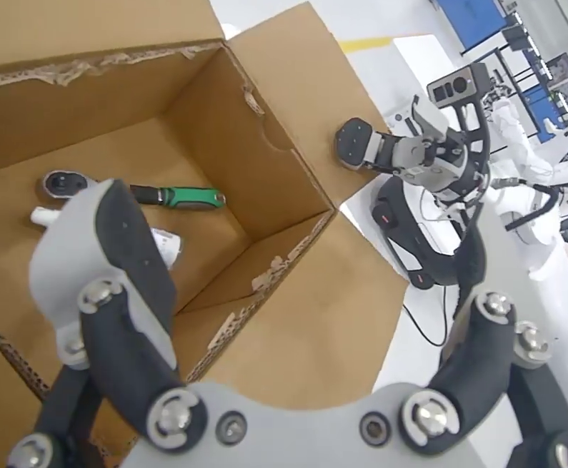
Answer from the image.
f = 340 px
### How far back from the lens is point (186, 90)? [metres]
0.397

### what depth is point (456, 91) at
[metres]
0.362

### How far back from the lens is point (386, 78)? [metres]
2.911

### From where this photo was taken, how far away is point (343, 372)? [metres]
0.297

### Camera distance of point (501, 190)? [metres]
0.366

